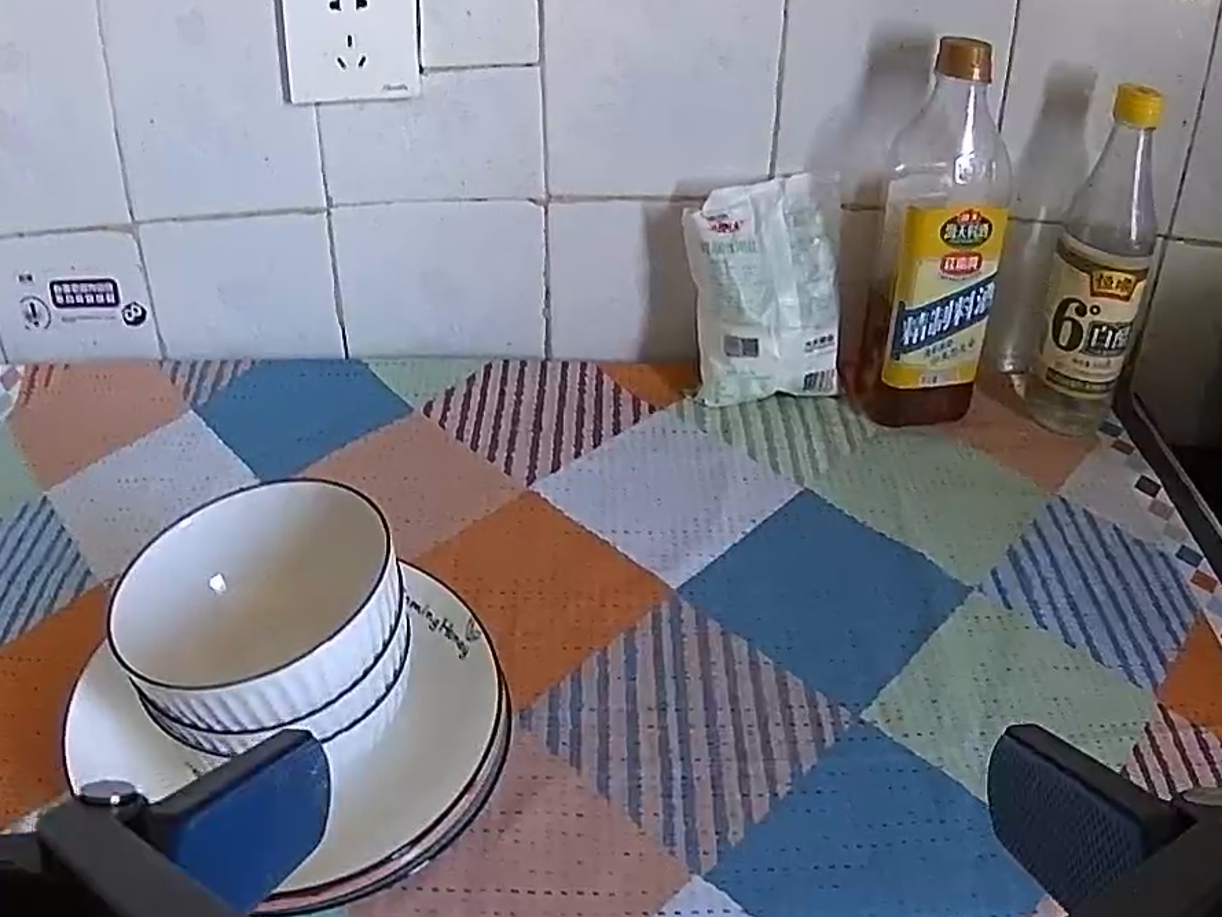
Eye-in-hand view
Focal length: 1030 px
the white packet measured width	9.3 cm.
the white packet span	13.9 cm.
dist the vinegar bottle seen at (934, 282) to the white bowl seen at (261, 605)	44.3 cm.
